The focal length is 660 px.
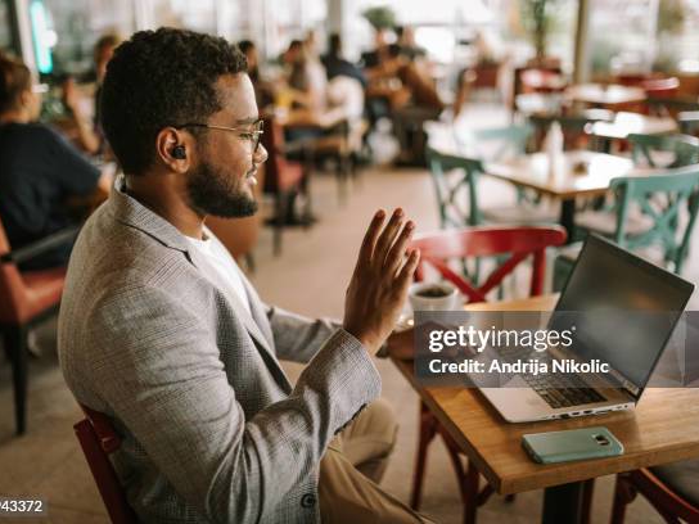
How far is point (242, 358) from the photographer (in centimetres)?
111

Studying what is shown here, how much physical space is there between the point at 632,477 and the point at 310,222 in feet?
12.8

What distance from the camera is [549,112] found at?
190 inches

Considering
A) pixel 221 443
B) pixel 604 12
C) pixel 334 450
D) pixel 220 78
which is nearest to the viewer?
pixel 221 443

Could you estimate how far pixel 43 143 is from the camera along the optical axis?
2670 millimetres

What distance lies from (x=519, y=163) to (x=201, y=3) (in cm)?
637

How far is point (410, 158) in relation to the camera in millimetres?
7030

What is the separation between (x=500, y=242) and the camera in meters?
2.15

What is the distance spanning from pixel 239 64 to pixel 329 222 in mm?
4061

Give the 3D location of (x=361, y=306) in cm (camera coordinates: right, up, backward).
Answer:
(2, -7, -109)

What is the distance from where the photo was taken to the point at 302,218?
5.22 m

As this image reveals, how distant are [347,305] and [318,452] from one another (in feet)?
0.80

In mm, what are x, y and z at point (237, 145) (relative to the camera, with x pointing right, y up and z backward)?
(-199, 205, -1164)

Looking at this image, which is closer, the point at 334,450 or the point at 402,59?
the point at 334,450

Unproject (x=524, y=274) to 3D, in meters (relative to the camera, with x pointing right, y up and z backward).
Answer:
(1.06, -0.07, -4.01)

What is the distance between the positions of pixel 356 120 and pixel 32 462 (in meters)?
4.64

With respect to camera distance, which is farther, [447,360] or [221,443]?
[447,360]

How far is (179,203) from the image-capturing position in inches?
45.6

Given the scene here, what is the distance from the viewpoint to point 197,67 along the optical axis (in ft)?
3.60

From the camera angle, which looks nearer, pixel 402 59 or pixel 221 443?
pixel 221 443

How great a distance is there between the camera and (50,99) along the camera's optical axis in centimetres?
506

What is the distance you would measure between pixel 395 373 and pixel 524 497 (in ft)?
3.04

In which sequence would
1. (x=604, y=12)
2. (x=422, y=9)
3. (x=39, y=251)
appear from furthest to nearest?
1. (x=422, y=9)
2. (x=604, y=12)
3. (x=39, y=251)
